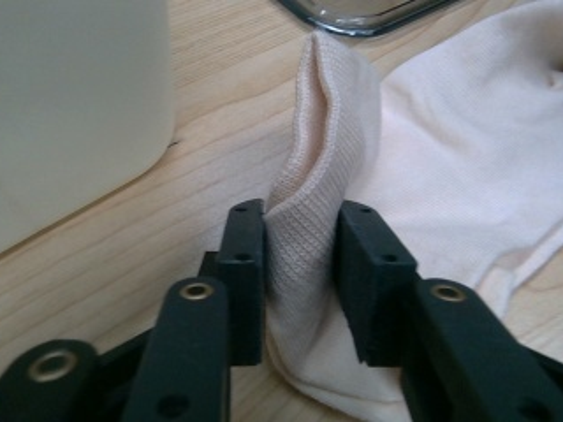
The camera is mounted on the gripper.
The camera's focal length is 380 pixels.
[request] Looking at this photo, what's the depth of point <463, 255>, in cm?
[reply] About 10.2 centimetres
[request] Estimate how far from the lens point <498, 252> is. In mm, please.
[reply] About 105 millimetres
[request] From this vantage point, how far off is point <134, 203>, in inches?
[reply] About 4.7 inches
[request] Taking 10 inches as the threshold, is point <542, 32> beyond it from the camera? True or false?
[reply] False
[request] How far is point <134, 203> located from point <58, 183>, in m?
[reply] About 0.025 metres
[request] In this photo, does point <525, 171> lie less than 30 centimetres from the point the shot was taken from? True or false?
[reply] True
